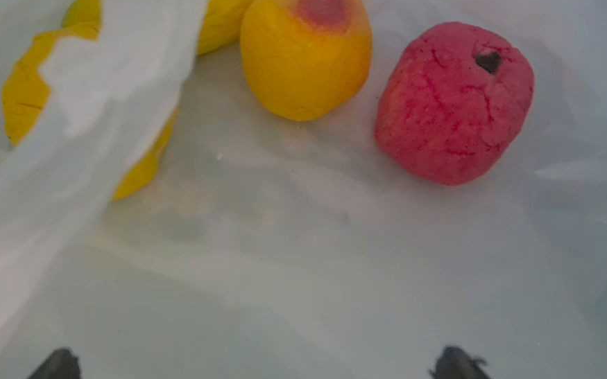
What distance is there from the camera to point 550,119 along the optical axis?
27.8 centimetres

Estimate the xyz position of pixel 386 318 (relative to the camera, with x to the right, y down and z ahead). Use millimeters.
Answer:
(35, 51, 220)

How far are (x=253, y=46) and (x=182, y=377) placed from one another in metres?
0.141

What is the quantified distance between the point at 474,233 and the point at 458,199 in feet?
0.055

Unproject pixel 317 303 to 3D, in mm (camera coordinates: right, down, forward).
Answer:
(5, 45, 218)

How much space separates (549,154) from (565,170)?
1.1 centimetres

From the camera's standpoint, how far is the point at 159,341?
20.2cm

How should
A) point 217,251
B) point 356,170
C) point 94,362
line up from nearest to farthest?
point 94,362 < point 217,251 < point 356,170

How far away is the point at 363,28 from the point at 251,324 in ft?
0.452

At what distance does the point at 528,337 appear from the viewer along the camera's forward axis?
0.225 metres

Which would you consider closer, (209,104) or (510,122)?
(510,122)

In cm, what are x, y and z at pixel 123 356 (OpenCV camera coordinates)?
(-7.5, 6.3, 19.8)

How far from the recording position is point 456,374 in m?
0.096

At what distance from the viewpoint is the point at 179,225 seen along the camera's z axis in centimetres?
22.4

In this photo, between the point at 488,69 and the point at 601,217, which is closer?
the point at 488,69

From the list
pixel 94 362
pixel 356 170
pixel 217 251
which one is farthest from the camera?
pixel 356 170

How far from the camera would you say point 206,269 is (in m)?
0.217

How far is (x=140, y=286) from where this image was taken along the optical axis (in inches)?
8.27

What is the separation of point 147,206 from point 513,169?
0.189 metres

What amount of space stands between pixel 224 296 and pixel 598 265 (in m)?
0.175

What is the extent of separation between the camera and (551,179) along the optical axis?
10.27 inches

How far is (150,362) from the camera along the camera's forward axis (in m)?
0.198
